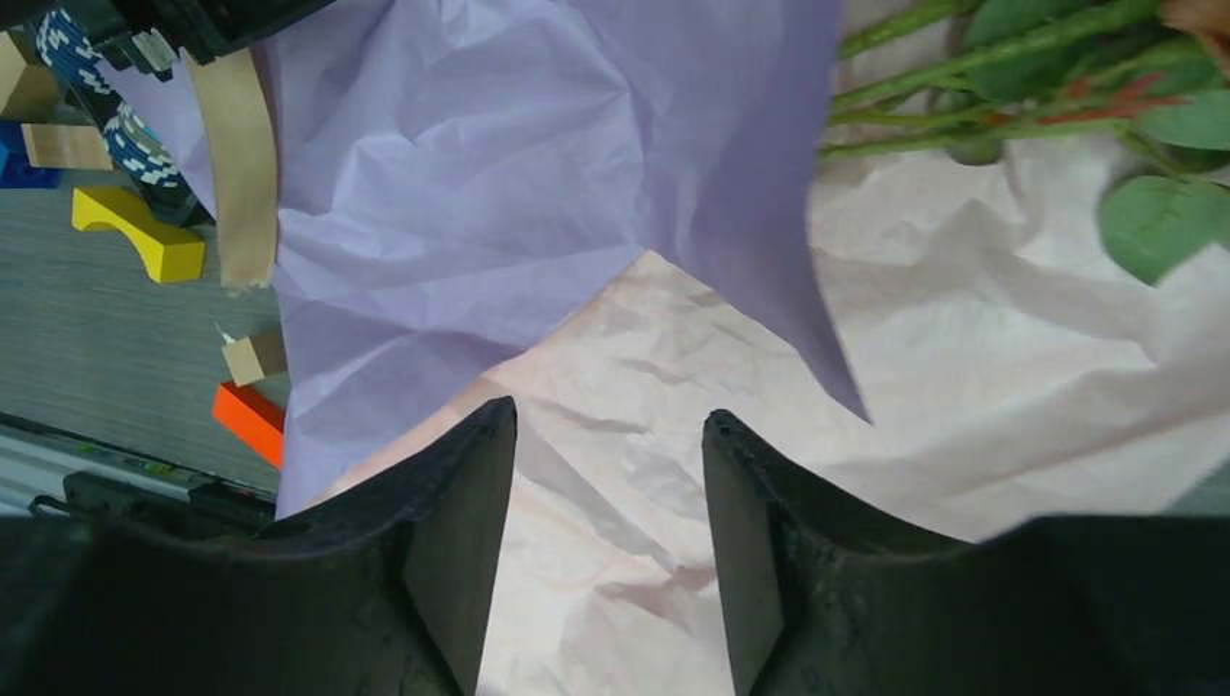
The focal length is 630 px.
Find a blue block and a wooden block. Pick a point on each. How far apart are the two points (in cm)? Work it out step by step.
Blue block: pixel (36, 174), depth ≈ 38.5 cm
Wooden block: pixel (109, 209), depth ≈ 35.7 cm
Gap across the image ≈ 7.3 cm
Depth gap = 38.5 - 35.7 = 2.8 cm
Distance = √(gap across the image² + depth gap²) = √(7.3² + 2.8²) = 7.8 cm
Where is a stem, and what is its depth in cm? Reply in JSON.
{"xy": [915, 79], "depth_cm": 20.5}
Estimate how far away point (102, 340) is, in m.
0.431
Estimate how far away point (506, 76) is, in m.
0.220
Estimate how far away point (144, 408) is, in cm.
43.3
